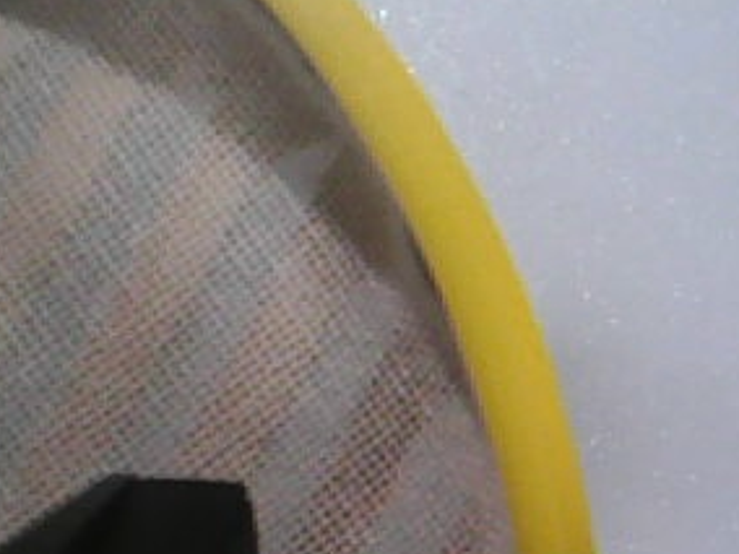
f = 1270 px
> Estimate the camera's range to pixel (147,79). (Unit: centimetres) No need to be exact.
15 centimetres
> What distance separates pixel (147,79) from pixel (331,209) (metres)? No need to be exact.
0.03 metres
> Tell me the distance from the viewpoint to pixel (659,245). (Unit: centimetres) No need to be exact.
18 centimetres
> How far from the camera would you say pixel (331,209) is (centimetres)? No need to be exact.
15 centimetres
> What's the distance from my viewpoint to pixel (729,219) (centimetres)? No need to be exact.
18 centimetres
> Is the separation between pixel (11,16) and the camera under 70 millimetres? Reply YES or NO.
NO
